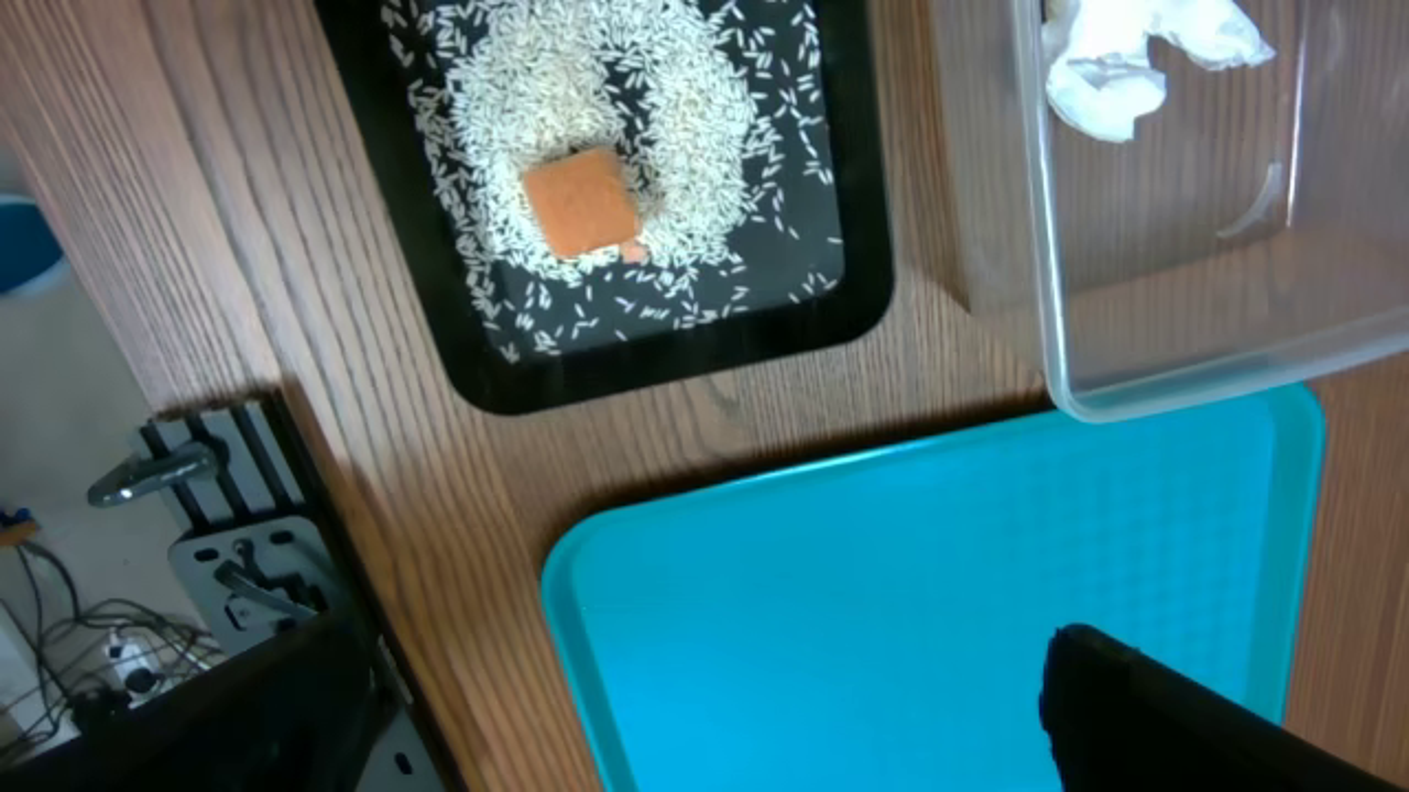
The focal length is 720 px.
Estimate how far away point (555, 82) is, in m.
0.285
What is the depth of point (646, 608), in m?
0.384
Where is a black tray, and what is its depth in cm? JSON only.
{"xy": [511, 388], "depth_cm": 32.3}
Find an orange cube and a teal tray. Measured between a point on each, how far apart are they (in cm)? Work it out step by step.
Orange cube: at (580, 199), depth: about 28.0 cm
Teal tray: at (809, 612), depth: about 39.5 cm
Offset across the image: about 22.3 cm
Depth offset = 39.5 - 28.0 = 11.5 cm
Total distance = sqrt(offset across the image^2 + depth offset^2) = sqrt(22.3^2 + 11.5^2) = 25.1 cm
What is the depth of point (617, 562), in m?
0.372
